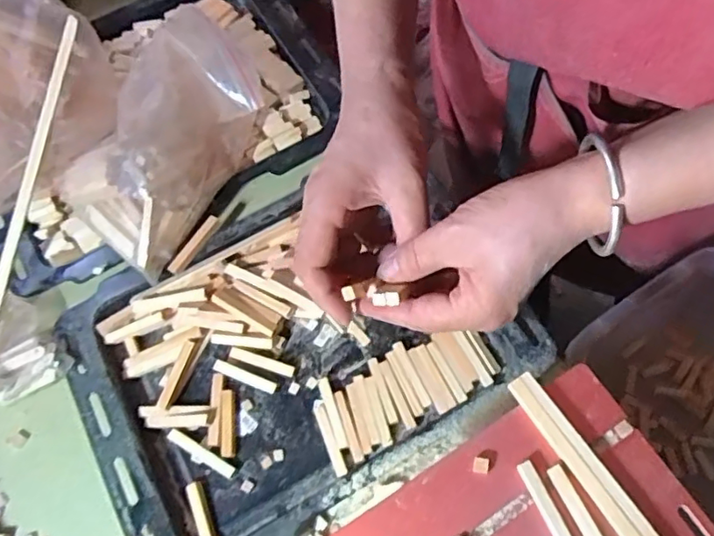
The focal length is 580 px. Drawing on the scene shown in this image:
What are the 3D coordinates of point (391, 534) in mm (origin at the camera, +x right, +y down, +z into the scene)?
(20, 151, 321)

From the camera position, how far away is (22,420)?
0.522m

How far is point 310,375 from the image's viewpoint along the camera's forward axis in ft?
1.617

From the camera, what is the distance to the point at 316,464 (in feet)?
1.524

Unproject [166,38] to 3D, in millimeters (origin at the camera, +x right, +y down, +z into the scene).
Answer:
(-144, -176, 483)

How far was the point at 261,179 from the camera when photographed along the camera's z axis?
22.37 inches

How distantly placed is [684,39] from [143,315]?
451mm

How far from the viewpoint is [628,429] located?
1.050 feet

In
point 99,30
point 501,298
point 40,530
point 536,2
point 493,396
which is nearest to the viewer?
point 536,2

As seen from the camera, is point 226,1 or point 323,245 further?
point 226,1

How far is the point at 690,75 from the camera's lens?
22.8 centimetres

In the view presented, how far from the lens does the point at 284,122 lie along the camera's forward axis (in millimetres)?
577

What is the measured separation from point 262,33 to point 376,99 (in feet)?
1.045

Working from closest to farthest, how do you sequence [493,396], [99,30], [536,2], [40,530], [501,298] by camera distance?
[536,2], [501,298], [493,396], [40,530], [99,30]

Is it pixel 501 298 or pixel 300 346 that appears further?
pixel 300 346

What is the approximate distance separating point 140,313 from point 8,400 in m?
0.119

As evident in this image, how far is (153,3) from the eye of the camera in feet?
2.139

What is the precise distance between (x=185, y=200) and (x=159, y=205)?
2.2cm

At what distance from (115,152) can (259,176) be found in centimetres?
11.9

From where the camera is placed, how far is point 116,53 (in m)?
0.637

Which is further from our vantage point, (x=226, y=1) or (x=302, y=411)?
(x=226, y=1)

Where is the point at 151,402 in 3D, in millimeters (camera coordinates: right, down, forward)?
(-167, 112, 505)

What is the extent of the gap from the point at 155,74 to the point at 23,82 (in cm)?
13.9
